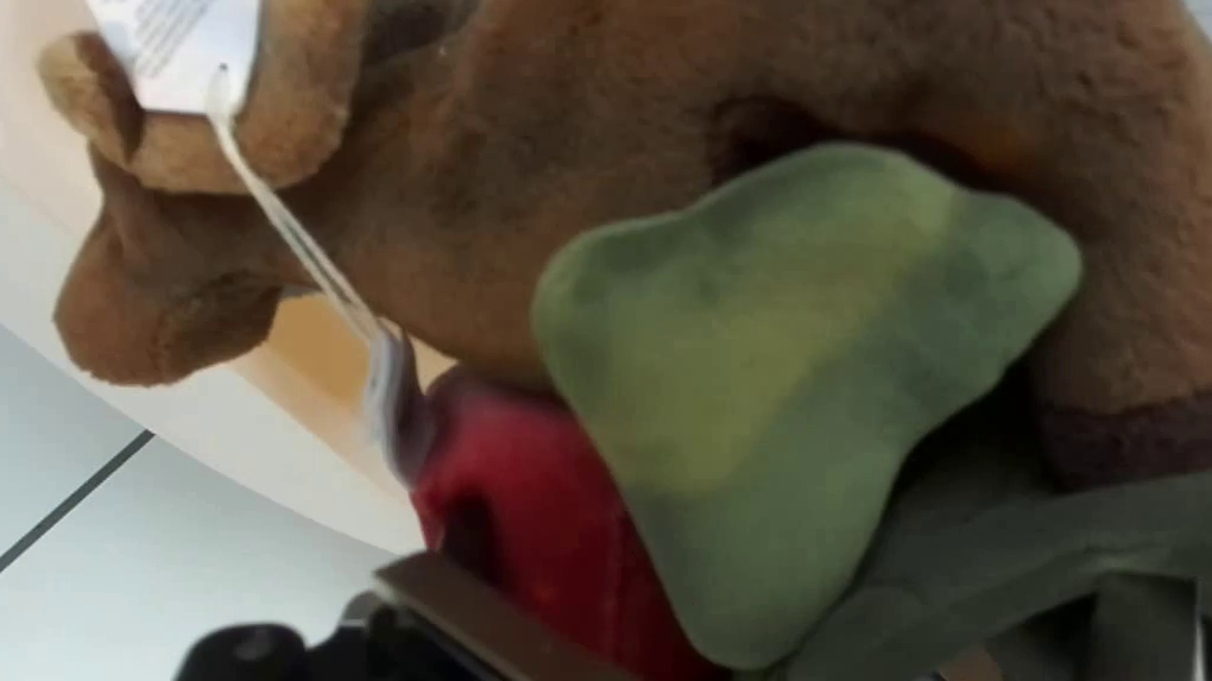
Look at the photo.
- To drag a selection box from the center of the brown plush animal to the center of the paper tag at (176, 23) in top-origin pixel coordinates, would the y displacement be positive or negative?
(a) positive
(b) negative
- b
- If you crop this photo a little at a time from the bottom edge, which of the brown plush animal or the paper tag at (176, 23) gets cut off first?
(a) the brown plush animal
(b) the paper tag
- a
